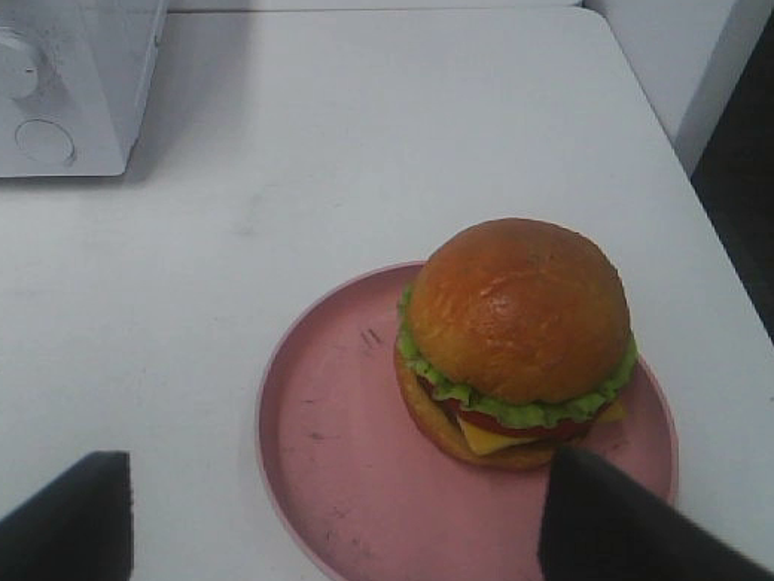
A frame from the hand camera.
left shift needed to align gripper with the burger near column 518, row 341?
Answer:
nope
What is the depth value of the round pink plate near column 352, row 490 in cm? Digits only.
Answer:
37.5
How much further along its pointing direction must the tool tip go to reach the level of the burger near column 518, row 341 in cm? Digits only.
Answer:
19.7
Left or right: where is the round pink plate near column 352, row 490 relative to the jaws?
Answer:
right
